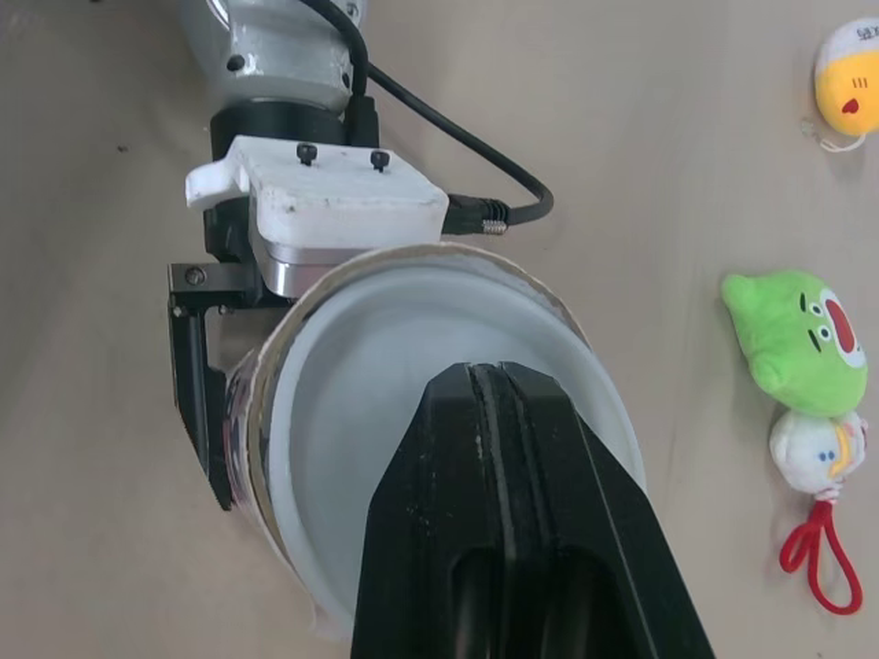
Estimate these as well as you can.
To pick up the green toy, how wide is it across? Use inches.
2.5
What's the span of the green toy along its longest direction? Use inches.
3.8
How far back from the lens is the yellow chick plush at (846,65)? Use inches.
16.4
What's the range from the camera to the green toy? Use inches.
12.8
